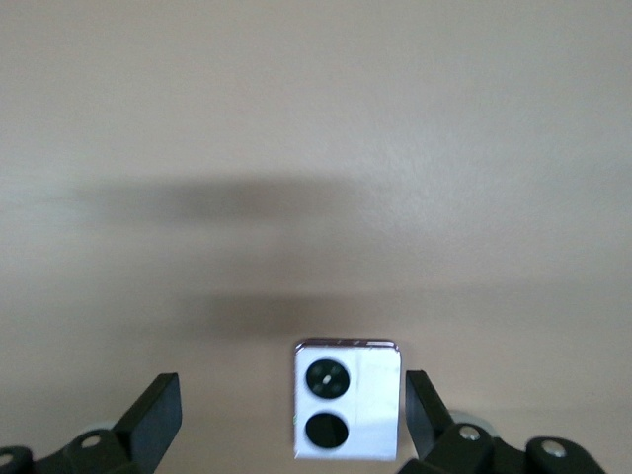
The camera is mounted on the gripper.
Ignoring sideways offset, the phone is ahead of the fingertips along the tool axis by 99mm.
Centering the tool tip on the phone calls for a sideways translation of 33mm to the right.
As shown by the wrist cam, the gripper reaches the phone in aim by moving down.
